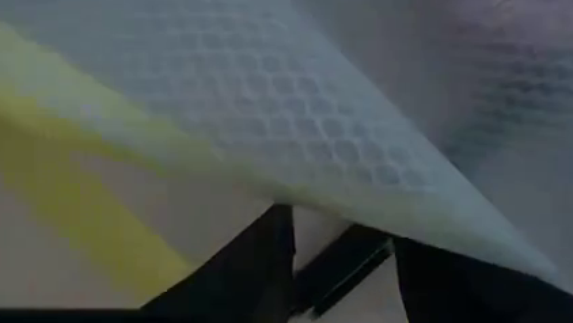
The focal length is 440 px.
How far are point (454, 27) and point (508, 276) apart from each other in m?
0.084

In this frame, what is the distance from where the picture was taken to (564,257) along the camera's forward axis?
0.125 m

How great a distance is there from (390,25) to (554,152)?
61mm

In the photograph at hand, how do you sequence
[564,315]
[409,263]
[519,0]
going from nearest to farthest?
[564,315], [409,263], [519,0]

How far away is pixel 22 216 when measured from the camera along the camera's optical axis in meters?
0.145

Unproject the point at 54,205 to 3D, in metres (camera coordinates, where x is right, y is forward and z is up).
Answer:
(-0.075, 0.144, -0.014)

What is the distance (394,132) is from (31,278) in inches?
4.85

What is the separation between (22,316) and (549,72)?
134 millimetres

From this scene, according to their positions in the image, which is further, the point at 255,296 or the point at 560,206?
the point at 560,206

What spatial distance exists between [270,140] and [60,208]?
3.07 inches

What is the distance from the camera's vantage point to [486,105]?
0.421 ft

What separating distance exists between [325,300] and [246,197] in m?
0.039

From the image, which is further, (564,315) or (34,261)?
(34,261)

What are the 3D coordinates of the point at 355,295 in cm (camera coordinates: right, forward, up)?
(2.0, 13.1, -4.0)

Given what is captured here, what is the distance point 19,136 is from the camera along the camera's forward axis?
145 mm

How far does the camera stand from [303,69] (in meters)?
0.117

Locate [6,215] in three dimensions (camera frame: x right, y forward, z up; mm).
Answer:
(-92, 146, -17)

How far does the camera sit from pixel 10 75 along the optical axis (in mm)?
138

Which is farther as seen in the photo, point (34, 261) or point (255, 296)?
point (34, 261)

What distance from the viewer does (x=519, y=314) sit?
58mm

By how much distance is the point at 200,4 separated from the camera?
0.421 ft

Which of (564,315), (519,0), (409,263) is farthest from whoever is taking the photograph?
(519,0)

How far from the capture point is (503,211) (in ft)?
0.420
